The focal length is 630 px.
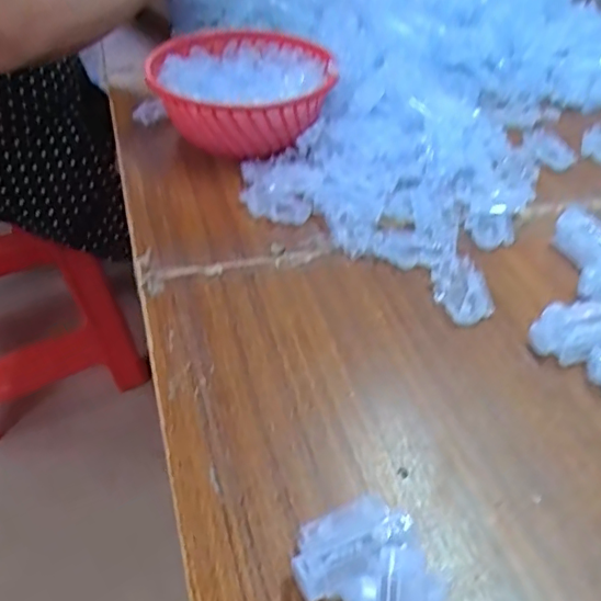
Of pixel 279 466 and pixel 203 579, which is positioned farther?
pixel 279 466

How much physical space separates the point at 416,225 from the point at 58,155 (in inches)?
21.47

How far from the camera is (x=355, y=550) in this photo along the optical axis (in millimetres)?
339

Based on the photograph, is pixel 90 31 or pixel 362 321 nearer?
pixel 362 321

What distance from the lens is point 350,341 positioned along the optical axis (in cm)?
48.2

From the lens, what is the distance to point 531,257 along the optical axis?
557mm

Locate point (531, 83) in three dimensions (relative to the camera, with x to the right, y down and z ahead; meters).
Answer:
(0.281, -0.263, 0.766)

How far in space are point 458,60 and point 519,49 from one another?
100 millimetres

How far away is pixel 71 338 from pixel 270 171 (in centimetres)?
73.1

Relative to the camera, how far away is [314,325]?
1.606 feet

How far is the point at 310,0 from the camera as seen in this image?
0.859 meters

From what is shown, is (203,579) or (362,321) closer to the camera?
(203,579)

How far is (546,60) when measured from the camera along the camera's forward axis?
784 mm

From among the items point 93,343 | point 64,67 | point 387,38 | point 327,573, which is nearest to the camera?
point 327,573

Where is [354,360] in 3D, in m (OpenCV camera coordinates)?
(0.040, 0.044, 0.468)

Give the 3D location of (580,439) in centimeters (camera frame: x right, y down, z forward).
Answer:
(18.8, 9.3, 42.3)

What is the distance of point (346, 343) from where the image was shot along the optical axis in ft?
1.573

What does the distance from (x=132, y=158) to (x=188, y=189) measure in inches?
3.52

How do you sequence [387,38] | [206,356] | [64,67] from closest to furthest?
[206,356]
[387,38]
[64,67]

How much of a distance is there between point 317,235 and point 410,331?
0.139 m

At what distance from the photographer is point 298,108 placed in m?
0.619

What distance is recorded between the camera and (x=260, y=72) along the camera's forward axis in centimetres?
70.0

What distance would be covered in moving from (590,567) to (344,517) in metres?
0.144
